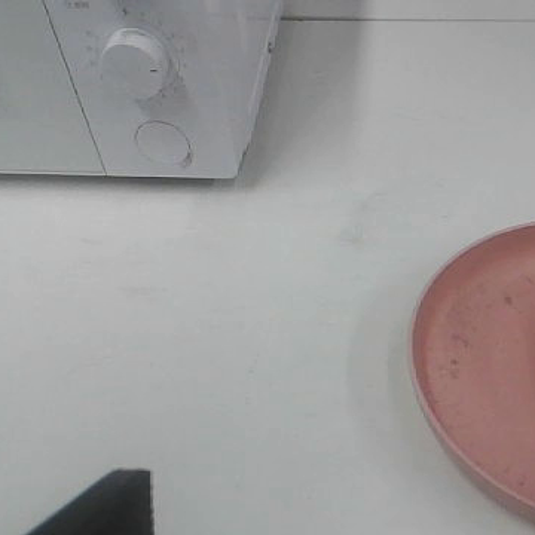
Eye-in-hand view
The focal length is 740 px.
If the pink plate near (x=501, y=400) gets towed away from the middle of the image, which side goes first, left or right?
Right
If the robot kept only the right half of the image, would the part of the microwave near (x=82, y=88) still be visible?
No
